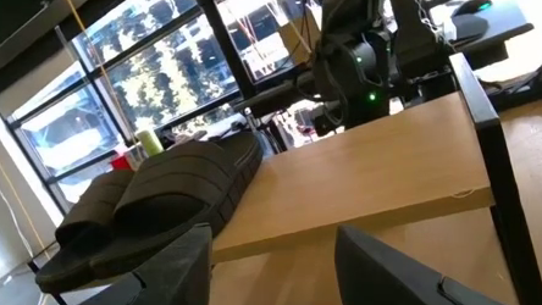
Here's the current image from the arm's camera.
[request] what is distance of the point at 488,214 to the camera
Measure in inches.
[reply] That's 17.3 in.
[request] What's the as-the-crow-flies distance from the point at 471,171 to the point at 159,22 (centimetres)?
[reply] I get 332.0 cm.
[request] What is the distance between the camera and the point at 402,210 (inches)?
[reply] Somewhere near 8.5 in.
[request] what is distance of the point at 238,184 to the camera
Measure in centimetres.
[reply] I'd say 36.7 cm.
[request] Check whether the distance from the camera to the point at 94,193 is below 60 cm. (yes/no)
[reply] Yes.
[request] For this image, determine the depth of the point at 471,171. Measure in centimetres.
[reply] 21.8 cm, roughly.
